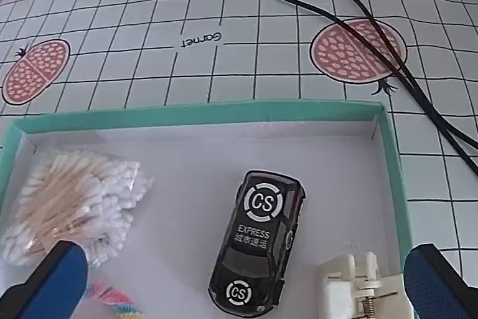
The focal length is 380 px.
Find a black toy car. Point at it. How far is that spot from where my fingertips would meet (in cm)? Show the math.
Where the fingertips would meet: at (246, 239), depth ≈ 12.9 cm
Black toy car: at (247, 279), depth ≈ 16.5 cm
Forward = object depth − fingertip depth = 16.5 − 12.9 = 3.6 cm
Right of the fingertips ≈ 0.1 cm
Down from the fingertips ≈ 2.9 cm
Straight-line distance = √(forward² + right² + down²) = √(3.6² + 0.1² + 2.9²) = 4.6 cm
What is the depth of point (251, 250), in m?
0.17
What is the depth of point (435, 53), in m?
0.25
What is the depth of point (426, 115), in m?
0.22
